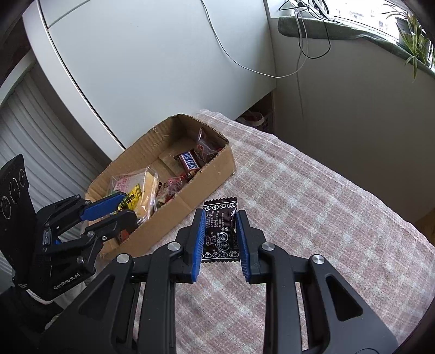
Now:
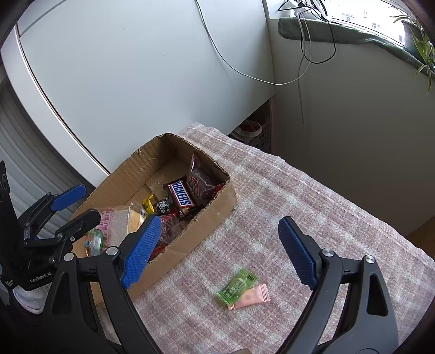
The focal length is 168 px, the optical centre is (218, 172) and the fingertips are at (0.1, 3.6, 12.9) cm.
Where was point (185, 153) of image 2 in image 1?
[193, 131]
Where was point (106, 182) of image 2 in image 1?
[124, 154]
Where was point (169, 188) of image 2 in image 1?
[179, 157]
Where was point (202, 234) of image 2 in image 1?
[206, 191]
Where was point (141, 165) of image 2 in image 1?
[155, 141]
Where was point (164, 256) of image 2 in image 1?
[173, 201]
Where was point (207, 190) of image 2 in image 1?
[210, 153]
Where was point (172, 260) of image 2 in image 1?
[179, 210]
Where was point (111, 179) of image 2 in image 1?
[128, 152]
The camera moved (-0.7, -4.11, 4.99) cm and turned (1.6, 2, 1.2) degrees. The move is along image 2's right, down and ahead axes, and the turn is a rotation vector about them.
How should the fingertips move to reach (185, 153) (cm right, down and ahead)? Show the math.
Same point in image 1: (193, 131)
Lens distortion: too large to triangulate
Depth by eye ≈ 27.7 cm
Right of the camera ≈ -5.6 cm
Down from the camera ≈ -3.1 cm
Offset = (right, down, depth) - fingertips = (-5.6, -3.1, 27.7) - (0.1, 3.6, 12.9) = (-5.7, -6.7, 14.8) cm
Between the fingers? no
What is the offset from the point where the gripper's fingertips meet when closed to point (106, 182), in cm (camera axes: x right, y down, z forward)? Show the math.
Same point in image 1: (124, 154)
Lens distortion: too large to triangulate
Depth by eye ≈ 24.0 cm
Right of the camera ≈ -19.0 cm
Down from the camera ≈ 1.6 cm
Offset = (right, down, depth) - fingertips = (-19.0, 1.6, 24.0) - (0.1, 3.6, 12.9) = (-19.1, -2.0, 11.1) cm
Between the fingers? no
